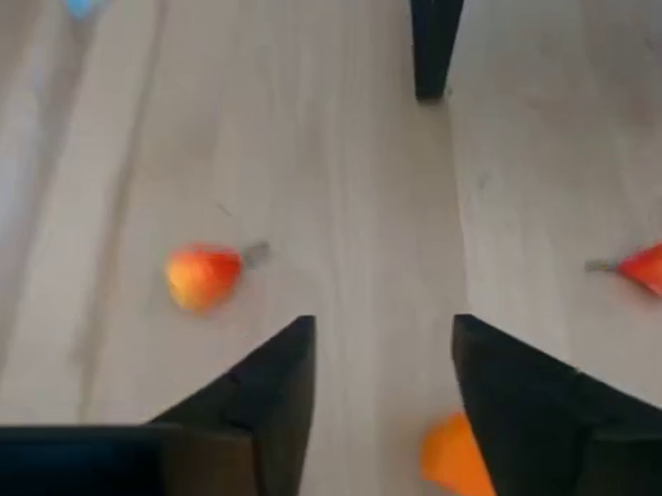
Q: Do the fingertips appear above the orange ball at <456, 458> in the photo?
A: Yes
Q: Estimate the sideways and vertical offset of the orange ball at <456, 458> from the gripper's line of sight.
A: Right 3.4 centimetres and down 7.9 centimetres
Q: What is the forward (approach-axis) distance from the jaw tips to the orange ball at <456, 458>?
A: 4.0 centimetres
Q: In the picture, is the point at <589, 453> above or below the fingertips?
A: Below
